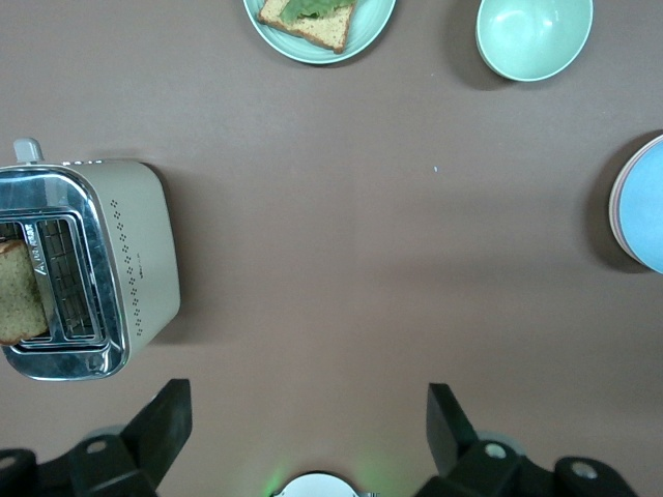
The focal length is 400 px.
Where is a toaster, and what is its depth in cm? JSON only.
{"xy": [90, 220], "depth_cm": 42.2}
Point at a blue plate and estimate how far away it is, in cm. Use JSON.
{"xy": [365, 18], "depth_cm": 52.1}
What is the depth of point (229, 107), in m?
0.56
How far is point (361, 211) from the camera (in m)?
0.59
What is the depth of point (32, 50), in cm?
54.9
